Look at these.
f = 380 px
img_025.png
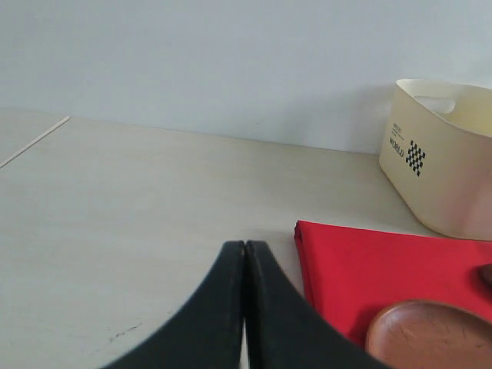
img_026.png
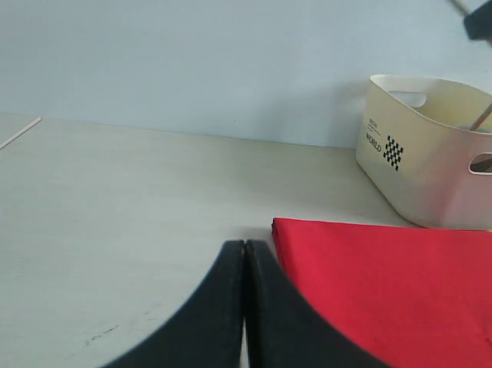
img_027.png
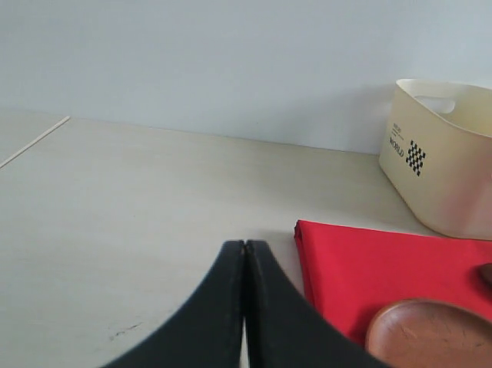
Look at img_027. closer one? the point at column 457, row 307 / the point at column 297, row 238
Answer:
The point at column 457, row 307.
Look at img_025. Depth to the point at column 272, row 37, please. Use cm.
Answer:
About 57.3 centimeters.
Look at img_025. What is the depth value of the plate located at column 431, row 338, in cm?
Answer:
About 30.5 centimeters.
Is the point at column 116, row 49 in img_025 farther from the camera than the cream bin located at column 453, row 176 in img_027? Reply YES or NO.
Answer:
YES.
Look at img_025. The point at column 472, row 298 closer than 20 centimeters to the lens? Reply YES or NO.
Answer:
NO.
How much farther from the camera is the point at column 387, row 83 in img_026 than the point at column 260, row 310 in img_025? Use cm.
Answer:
54.4 centimeters.
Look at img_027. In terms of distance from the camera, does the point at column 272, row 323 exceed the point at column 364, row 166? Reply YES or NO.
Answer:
NO.
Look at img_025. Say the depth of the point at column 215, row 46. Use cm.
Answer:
About 58.4 centimeters.
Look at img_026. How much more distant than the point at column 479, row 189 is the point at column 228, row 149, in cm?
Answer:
About 19.2 centimeters.
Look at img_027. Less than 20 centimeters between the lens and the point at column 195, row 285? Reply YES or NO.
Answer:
NO.
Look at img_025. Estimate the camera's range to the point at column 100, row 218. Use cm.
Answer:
About 41.9 centimeters.
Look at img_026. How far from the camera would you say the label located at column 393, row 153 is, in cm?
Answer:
About 52.3 centimeters.
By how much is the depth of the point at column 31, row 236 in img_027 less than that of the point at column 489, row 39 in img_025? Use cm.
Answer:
16.7 centimeters.
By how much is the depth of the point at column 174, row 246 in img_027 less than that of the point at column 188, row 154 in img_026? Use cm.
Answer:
22.6 centimeters.
